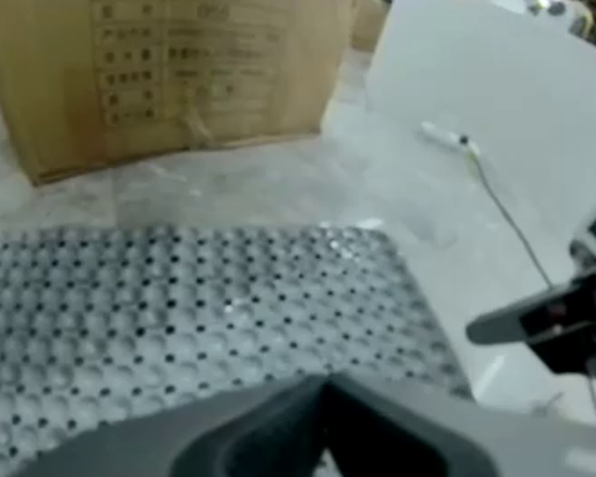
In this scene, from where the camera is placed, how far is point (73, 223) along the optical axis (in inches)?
11.65

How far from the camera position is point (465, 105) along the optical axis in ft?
3.171

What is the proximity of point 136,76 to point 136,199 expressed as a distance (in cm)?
16.9

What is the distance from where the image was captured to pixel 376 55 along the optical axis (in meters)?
1.277

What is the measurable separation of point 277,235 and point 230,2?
33.2cm

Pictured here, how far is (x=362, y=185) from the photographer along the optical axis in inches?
19.33

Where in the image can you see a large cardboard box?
(167, 2)

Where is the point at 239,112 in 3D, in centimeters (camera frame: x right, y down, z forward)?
(-10.5, -22.1, 45.1)

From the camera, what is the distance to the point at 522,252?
47.1 centimetres

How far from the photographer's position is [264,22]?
1.148 ft

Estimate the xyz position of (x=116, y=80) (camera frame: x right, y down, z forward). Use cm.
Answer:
(-24.5, -21.0, 30.0)

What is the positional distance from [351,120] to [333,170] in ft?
1.107

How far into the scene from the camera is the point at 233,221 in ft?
1.176

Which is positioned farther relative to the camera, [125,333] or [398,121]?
[398,121]

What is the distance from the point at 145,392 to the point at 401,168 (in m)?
0.610

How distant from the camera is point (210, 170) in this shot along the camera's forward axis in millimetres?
428

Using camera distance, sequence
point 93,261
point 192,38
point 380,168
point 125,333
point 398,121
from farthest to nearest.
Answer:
point 398,121
point 380,168
point 192,38
point 93,261
point 125,333

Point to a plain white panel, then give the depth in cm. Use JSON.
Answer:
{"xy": [521, 141], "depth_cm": 81.3}
